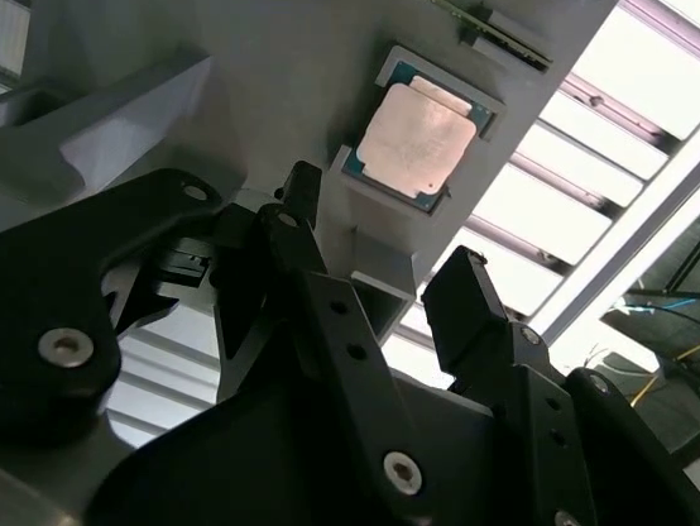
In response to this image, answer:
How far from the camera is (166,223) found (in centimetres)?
9.3

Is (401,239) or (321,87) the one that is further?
(401,239)

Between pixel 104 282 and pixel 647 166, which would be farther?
pixel 647 166

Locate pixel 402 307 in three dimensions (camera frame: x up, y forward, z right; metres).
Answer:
(-0.021, 0.235, 0.025)

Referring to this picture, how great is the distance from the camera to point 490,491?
2.97 inches

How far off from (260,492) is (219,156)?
0.661 ft

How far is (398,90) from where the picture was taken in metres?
0.208

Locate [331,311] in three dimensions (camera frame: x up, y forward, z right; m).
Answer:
(-0.008, 0.085, -0.003)

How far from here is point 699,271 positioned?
1.204 metres

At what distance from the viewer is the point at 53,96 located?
219mm

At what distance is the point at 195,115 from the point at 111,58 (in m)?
0.042

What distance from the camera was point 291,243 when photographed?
104 mm

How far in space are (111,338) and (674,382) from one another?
5.111ft

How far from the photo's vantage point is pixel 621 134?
237 millimetres

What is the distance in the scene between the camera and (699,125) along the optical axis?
0.233m

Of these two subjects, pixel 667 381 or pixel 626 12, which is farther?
pixel 667 381

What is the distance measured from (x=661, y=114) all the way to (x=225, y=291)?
225 mm
